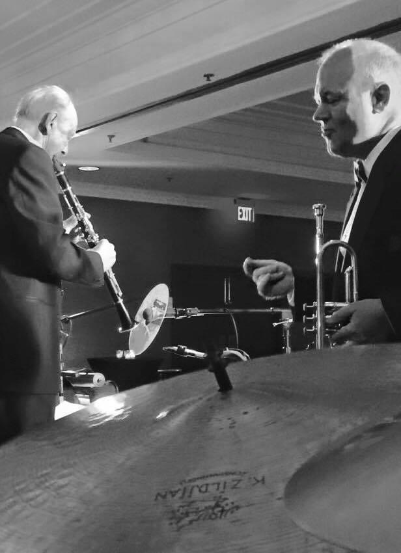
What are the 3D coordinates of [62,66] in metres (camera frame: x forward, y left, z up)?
(5.31, 0.90, 1.37)

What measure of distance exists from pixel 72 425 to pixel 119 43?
14.5 feet

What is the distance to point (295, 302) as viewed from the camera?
202 centimetres

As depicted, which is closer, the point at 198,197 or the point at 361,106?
the point at 361,106

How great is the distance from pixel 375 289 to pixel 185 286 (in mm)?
7996

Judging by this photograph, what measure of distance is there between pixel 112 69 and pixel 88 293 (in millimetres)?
4032

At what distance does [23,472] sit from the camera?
69 centimetres

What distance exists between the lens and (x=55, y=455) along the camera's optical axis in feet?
2.33

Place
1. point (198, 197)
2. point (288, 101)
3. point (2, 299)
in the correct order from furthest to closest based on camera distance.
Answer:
point (198, 197), point (288, 101), point (2, 299)

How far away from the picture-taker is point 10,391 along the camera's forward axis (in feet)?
6.86

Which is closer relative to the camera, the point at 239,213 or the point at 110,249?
the point at 110,249

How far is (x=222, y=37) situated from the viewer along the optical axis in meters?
4.43

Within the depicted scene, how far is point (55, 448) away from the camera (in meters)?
0.73

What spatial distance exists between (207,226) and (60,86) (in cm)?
439

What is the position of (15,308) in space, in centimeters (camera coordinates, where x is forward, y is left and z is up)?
(212, 48, -8)

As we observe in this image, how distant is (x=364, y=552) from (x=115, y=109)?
5.47m

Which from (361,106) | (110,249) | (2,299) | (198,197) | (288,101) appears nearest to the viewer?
(361,106)

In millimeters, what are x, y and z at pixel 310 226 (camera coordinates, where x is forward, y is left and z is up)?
(10492, -1417, 652)

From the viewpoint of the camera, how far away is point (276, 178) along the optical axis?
8508 millimetres

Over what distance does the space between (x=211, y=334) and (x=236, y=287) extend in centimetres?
74

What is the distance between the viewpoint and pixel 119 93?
5.22m

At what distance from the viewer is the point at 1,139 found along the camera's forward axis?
222 cm

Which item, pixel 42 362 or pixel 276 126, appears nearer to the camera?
pixel 42 362
